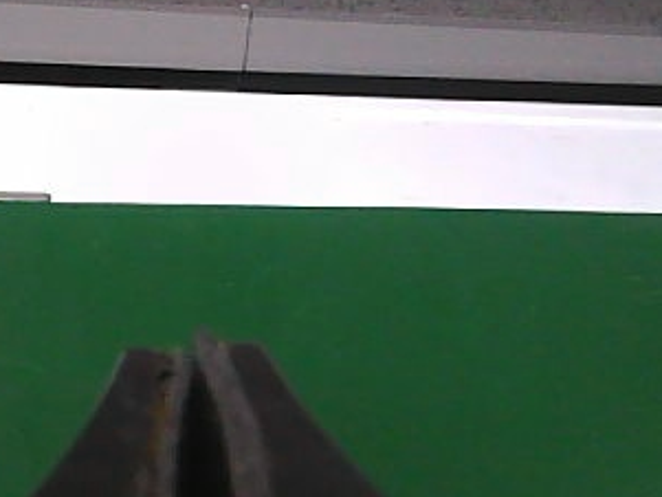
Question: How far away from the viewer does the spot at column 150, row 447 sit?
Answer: 9 cm

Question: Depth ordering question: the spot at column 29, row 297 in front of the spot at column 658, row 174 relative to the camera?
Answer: Yes

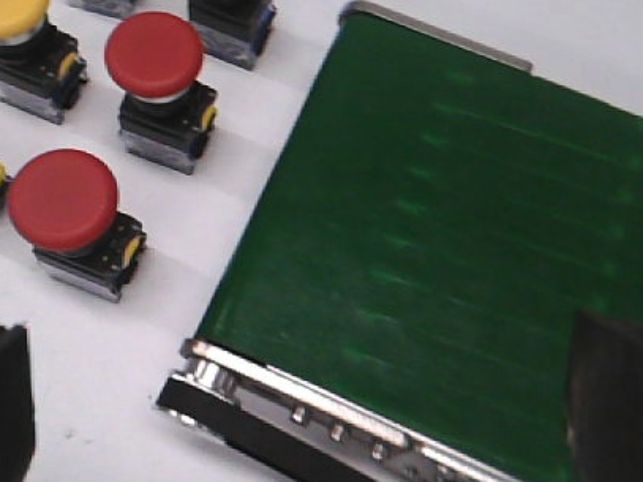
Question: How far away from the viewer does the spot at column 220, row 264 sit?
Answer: 35 cm

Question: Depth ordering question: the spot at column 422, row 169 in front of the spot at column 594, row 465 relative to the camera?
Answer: No

